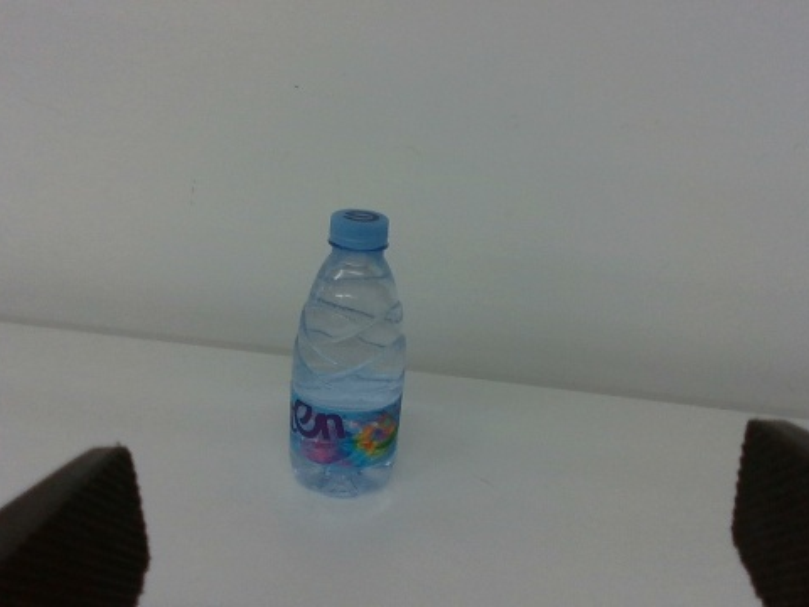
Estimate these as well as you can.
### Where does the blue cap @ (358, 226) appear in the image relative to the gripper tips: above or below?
above

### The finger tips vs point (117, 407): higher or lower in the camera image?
lower

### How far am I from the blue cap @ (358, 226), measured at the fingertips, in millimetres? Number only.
287

